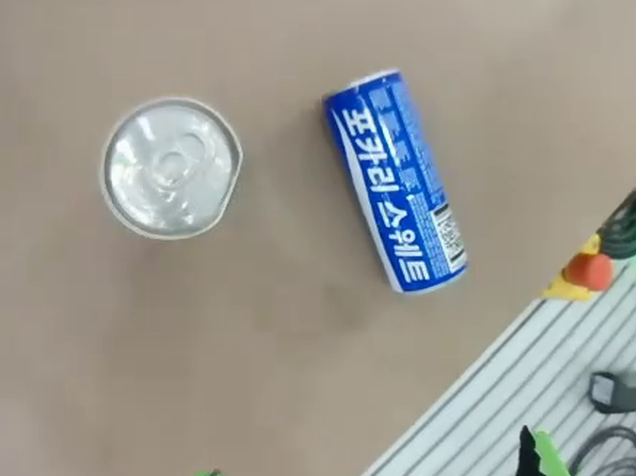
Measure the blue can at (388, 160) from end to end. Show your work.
Real span ≈ 13.2 cm
Opposite edges: (358, 80), (437, 286)
Span in pixels = √((437 - 358)² + (286 - 80)²) = 221 px
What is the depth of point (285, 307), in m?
0.343
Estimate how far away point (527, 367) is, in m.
0.588
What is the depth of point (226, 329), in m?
0.333
